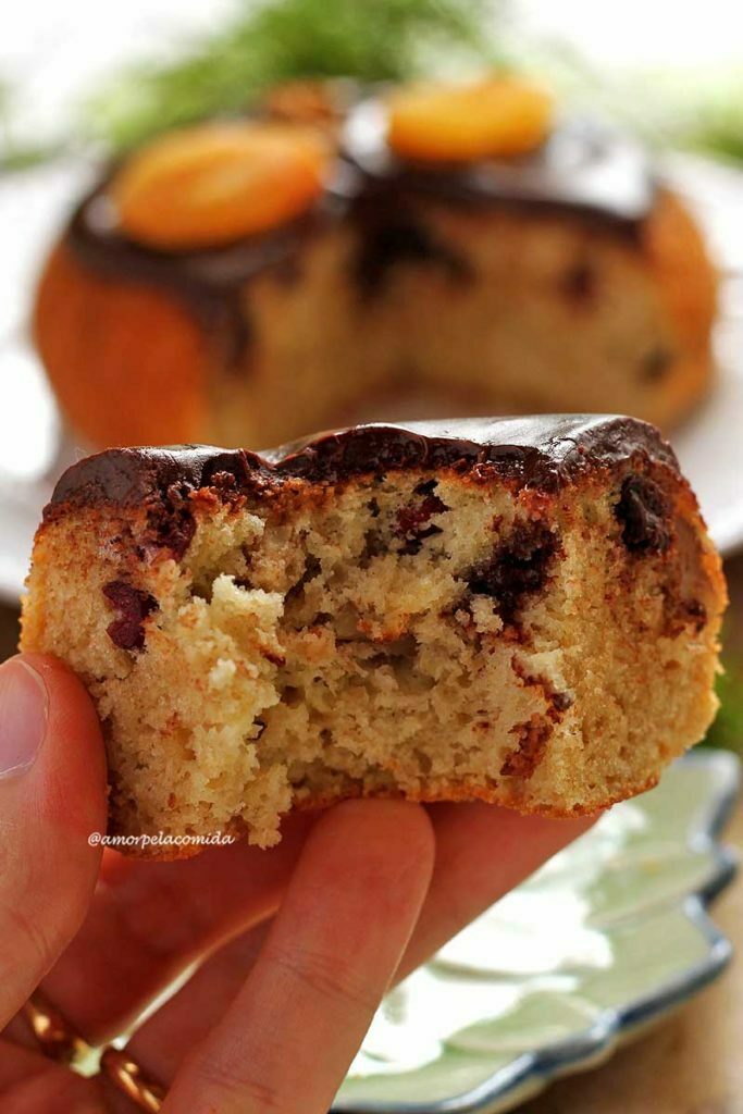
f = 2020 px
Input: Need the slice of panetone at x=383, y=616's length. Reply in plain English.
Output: It's about 85 millimeters long.
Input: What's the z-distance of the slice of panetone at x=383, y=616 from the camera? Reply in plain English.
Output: Around 249 millimeters.
